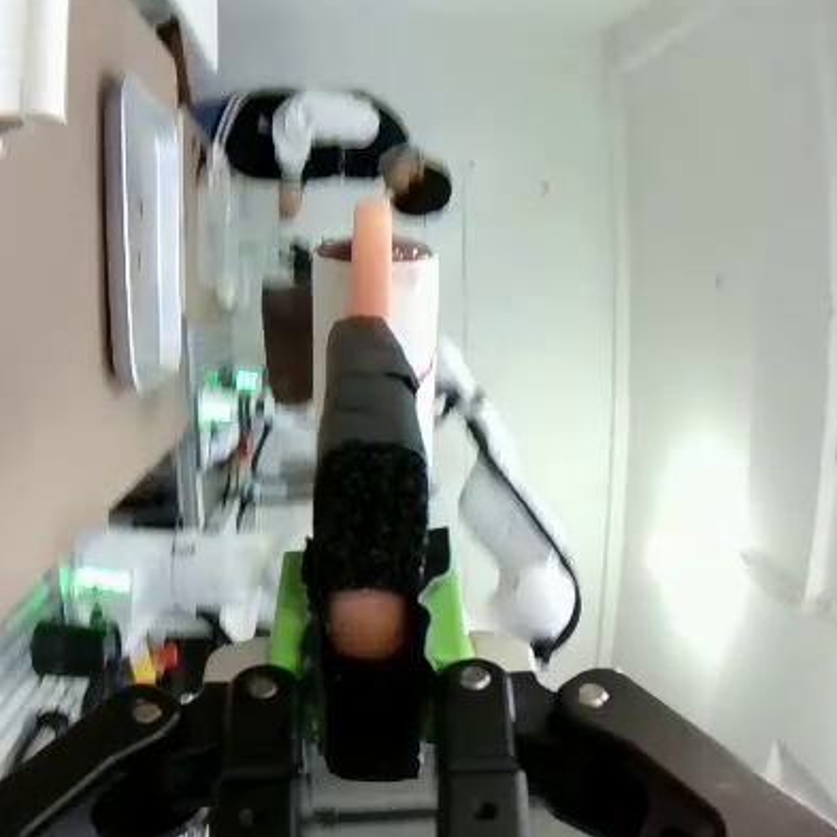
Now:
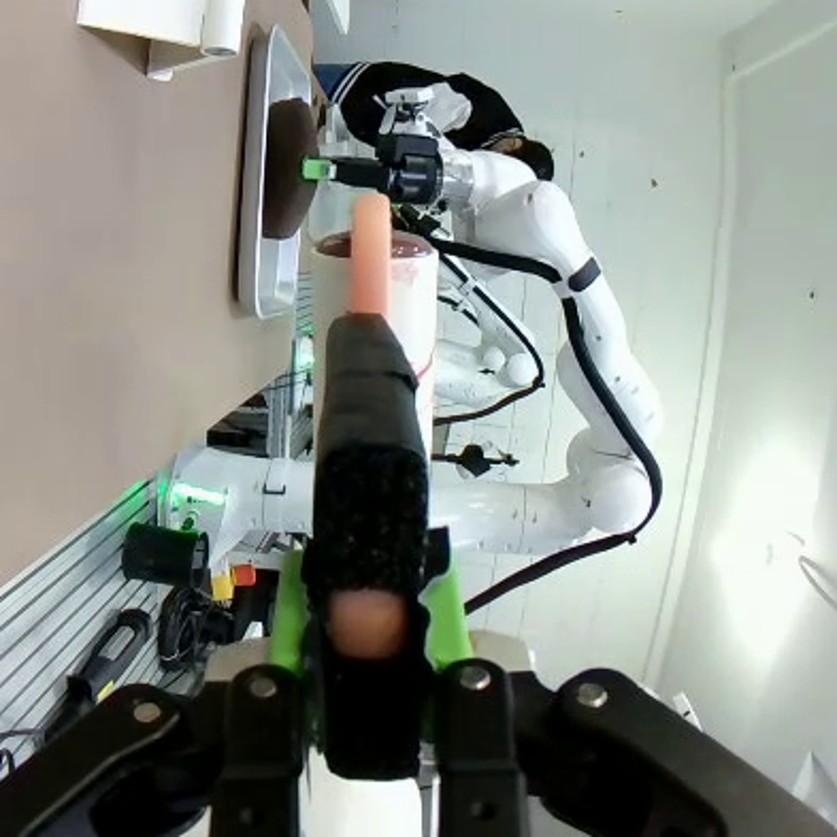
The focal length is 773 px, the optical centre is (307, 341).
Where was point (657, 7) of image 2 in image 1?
[534, 14]
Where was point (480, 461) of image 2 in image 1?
hidden
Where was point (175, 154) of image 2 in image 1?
[22, 233]
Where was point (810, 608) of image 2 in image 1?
[754, 601]
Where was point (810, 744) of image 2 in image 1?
[774, 734]
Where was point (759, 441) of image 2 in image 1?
[680, 436]
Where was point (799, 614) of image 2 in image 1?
[744, 609]
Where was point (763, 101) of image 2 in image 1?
[650, 97]
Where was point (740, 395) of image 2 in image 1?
[655, 391]
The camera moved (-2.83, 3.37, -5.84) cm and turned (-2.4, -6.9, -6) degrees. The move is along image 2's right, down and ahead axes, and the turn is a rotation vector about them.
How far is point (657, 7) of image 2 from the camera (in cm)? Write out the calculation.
Same point in image 1: (534, 14)
Lens distortion: too large to triangulate
Depth ≈ 326.7 cm
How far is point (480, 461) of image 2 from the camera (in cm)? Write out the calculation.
Same point in image 1: hidden, so can't triangulate
Depth ≈ 270.1 cm
